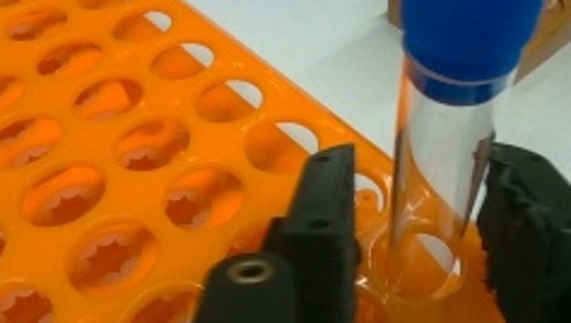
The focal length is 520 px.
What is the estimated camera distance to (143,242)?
0.390ft

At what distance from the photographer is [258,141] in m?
0.135

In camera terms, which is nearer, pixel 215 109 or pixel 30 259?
pixel 30 259

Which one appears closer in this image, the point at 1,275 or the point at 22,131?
the point at 1,275

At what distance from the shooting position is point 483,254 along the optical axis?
0.093m

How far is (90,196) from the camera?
0.424ft

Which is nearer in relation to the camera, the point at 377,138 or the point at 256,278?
the point at 256,278

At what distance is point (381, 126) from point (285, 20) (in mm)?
79

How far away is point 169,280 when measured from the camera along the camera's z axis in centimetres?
10.9

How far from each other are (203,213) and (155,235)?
0.48 inches

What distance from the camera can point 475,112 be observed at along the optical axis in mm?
55

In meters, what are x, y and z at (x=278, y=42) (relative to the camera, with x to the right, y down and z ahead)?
(-0.002, -0.053, 0.236)

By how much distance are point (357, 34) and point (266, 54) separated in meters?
0.042

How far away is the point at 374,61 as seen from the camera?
22.3 cm

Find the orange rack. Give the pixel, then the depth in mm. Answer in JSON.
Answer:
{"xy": [44, 124], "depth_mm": 145}

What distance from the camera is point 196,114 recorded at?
0.141m

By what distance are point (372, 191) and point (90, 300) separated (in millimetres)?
60

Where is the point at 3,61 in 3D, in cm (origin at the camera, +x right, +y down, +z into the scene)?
(-7.7, -2.8, 16.1)
